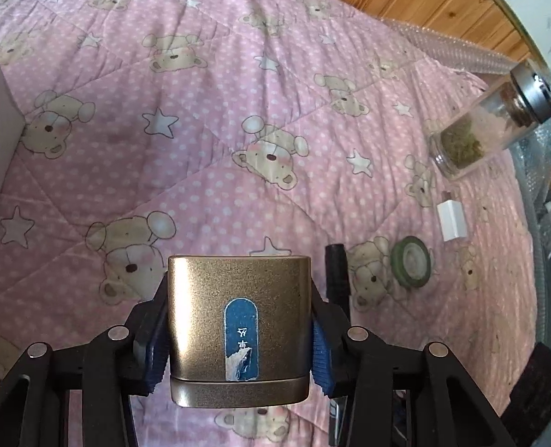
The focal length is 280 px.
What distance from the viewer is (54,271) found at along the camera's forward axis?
0.134 metres

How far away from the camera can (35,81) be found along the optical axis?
15.3cm

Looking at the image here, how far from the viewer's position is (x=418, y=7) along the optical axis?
361mm

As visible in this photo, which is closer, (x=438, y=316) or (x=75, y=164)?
(x=75, y=164)

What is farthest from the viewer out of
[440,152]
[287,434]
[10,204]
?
[440,152]

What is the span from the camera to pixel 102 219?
156mm

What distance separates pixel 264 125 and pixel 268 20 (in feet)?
0.559

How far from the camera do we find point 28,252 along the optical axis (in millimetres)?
129

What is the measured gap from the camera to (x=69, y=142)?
158mm

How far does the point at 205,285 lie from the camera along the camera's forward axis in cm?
8.5

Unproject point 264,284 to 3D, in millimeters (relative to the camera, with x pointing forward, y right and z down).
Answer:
(88, -3, 19)

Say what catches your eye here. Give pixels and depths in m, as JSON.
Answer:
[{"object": "gold box", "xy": [236, 322], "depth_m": 0.085}, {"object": "pink bear-print quilt", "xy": [192, 130], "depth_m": 0.198}]

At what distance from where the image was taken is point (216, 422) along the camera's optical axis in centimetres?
14.7

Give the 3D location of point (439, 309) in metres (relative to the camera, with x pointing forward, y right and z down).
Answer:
(0.247, 0.170, 0.089)

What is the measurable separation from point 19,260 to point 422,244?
326mm

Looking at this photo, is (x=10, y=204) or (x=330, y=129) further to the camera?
(x=330, y=129)

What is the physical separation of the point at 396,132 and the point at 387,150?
0.037m

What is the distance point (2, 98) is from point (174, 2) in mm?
228
